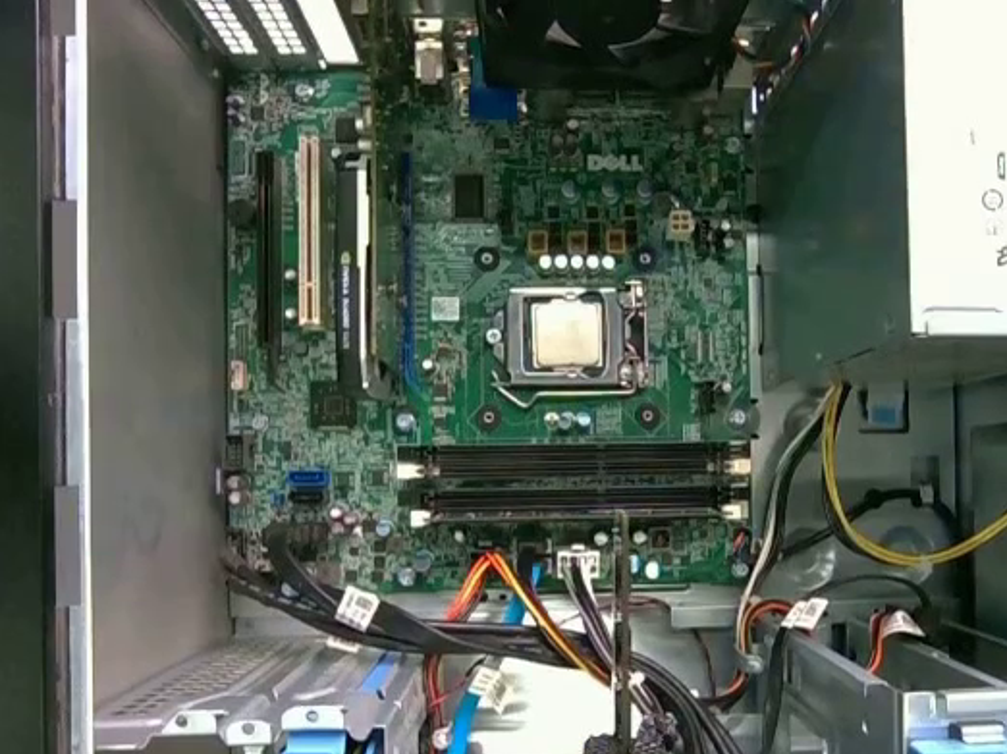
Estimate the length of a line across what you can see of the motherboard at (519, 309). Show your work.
True span ≈ 24.4 cm
Opposite edges: (227, 306), (748, 313)
Apparent span = √((748 − 227)² + (313 − 306)²) = 521 px
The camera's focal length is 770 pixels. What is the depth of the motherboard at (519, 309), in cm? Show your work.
Depth = focal length × true span ÷ apparent span = 770 × 24.4 ÷ 521 = 36.1 cm
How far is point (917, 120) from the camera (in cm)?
22.7
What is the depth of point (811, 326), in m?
0.31
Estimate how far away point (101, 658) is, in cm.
25.1
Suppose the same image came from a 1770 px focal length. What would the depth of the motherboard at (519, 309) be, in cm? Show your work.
Depth = focal length × true span ÷ apparent span = 1770 × 24.4 ÷ 521 = 82.9 cm
